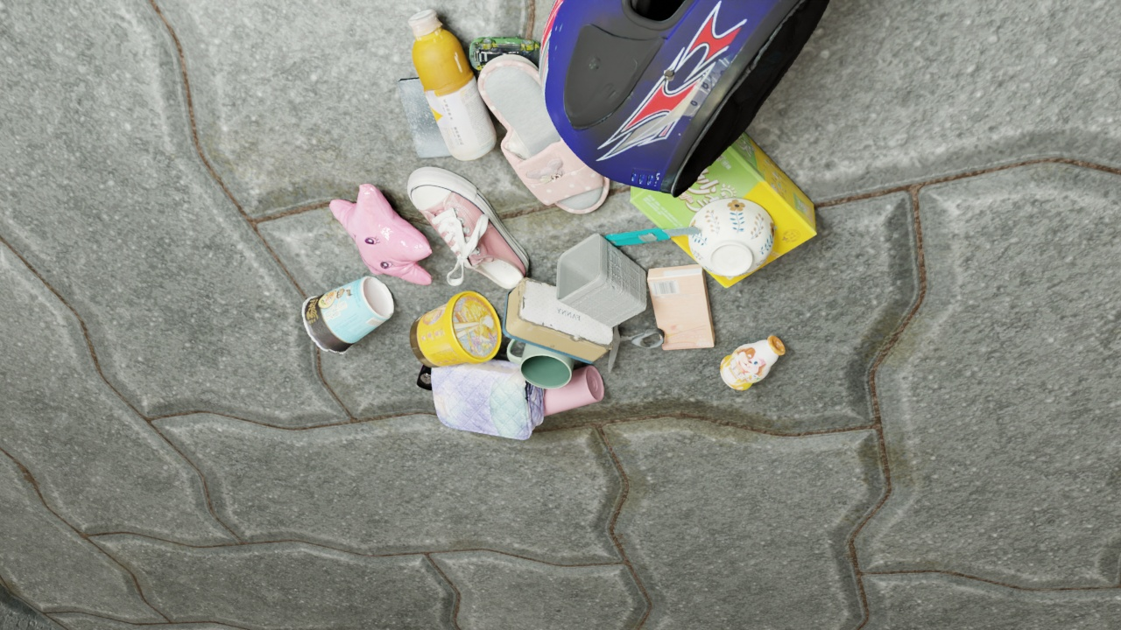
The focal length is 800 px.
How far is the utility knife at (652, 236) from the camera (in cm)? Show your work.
Edges: (609, 241), (698, 228)
Actual size parallel to the image plane ≈ 12.5 cm
Apparent size = sqrt((698 - 609)^2 + (241 - 228)^2) = 90 px
Depth = focal length * actual size / apparent size = 800 * 12.5 / 90 = 111.1 cm
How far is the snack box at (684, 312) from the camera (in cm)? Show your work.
Edges: (674, 266), (688, 348)
Actual size parallel to the image plane ≈ 13.1 cm
Apparent size = sqrt((688 - 674)^2 + (348 - 266)^2) = 83 px
Depth = focal length * actual size / apparent size = 800 * 13.1 / 83 = 126.3 cm
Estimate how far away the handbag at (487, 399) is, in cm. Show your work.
Edges: (431, 387), (543, 405)
Actual size parallel to the image plane ≈ 19.8 cm
Apparent size = sqrt((543 - 431)^2 + (405 - 387)^2) = 113 px
Depth = focal length * actual size / apparent size = 800 * 19.8 / 113 = 140.2 cm
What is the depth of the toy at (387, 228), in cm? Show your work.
Edges: (342, 199), (427, 285)
Actual size parallel to the image plane ≈ 18.4 cm
Apparent size = sqrt((427 - 342)^2 + (285 - 199)^2) = 121 px
Depth = focal length * actual size / apparent size = 800 * 18.4 / 121 = 121.7 cm
